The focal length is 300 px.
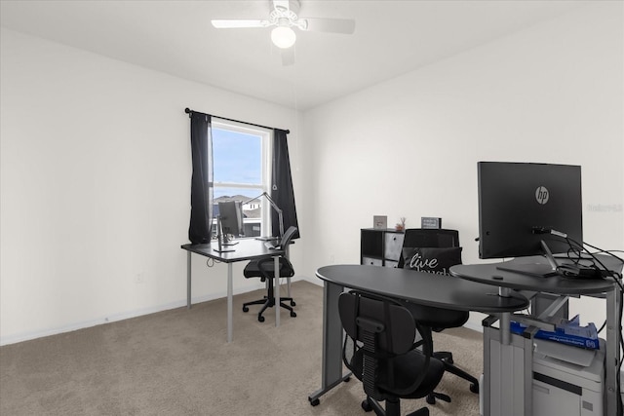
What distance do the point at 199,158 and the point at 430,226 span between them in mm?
2940

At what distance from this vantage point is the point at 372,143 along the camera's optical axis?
398 cm

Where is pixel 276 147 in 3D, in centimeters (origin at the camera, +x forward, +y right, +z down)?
(464, -56, -95)

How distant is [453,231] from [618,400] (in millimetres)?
1714

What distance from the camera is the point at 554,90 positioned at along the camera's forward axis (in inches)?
99.3

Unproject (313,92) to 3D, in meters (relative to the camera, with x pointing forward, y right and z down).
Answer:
(4.20, 0.02, -1.65)

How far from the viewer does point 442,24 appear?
103 inches

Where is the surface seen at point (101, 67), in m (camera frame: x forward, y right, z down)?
(3.19, -2.27, -1.51)

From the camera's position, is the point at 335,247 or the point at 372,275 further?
the point at 335,247

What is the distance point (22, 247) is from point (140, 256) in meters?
1.00

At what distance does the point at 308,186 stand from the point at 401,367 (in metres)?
3.78

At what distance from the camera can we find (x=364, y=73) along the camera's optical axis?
3.59 meters

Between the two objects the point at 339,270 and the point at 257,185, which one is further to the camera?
the point at 257,185

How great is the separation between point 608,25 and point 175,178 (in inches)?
172

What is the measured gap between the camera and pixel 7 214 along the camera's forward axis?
2.70 metres

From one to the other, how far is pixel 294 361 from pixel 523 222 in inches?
76.8

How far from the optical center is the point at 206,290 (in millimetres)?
3959

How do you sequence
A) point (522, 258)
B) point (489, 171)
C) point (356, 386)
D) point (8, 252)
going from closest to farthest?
point (489, 171), point (522, 258), point (356, 386), point (8, 252)

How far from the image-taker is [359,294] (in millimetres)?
1288

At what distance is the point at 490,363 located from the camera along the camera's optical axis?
1.43 m

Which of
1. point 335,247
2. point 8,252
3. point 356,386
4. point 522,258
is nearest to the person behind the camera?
point 522,258

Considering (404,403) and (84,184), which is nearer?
(404,403)

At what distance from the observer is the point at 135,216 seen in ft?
11.2
